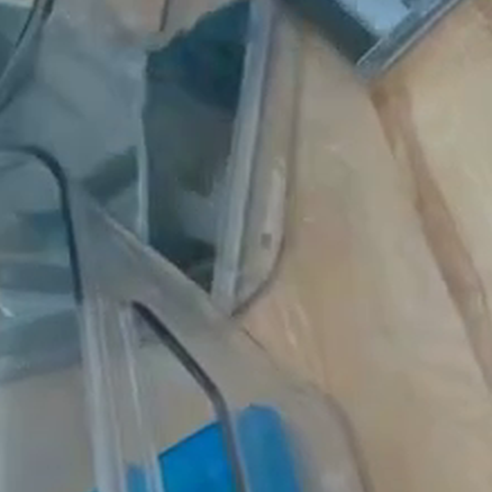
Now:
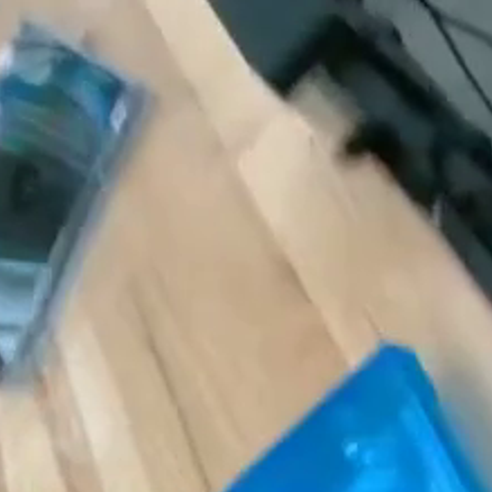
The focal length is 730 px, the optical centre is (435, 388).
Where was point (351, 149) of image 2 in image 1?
out of view
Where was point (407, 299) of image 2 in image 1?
out of view
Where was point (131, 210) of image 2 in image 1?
out of view
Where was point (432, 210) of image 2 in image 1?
out of view
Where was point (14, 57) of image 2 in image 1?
out of view
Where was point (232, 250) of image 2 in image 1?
out of view
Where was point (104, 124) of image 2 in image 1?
out of view
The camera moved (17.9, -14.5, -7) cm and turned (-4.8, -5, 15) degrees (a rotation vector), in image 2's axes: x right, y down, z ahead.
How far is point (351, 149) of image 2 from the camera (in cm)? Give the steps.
In image 1: out of view, so can't triangulate
Estimated depth ≈ 21.2 cm
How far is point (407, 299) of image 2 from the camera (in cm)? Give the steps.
In image 1: out of view, so can't triangulate
Estimated depth ≈ 20.0 cm
